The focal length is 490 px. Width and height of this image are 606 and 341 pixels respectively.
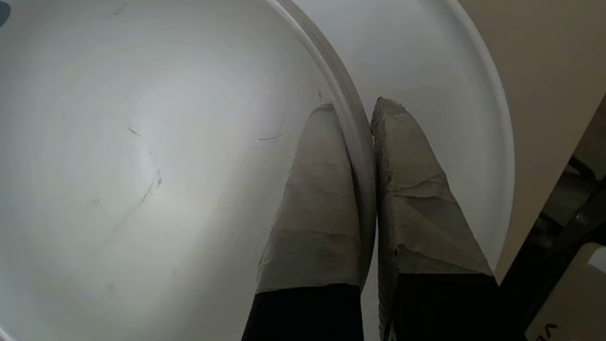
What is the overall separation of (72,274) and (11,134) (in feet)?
0.169

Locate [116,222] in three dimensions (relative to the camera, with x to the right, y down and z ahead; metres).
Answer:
(-0.066, 0.018, 0.177)

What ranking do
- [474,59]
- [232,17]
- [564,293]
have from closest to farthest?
[232,17]
[474,59]
[564,293]

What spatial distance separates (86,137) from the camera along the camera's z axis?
0.172 m

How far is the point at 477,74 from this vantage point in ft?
0.722

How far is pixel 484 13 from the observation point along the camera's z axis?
0.751 feet

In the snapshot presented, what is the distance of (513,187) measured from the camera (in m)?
0.228

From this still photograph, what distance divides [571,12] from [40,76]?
23.5 cm

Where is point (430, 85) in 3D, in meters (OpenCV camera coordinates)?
(0.058, -0.039, 0.222)

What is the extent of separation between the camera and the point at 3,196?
0.165 meters

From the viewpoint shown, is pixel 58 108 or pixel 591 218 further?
pixel 591 218

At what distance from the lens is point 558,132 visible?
242 millimetres

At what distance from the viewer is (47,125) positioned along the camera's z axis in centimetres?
16.7

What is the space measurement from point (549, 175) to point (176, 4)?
197 millimetres

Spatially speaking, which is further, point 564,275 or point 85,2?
point 564,275

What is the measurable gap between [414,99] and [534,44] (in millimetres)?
70

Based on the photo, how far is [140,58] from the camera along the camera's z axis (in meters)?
0.162

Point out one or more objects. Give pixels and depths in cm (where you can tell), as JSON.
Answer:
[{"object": "tilted deep white bowl", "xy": [118, 153]}, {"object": "round white flat plate", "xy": [428, 17], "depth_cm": 21.6}]
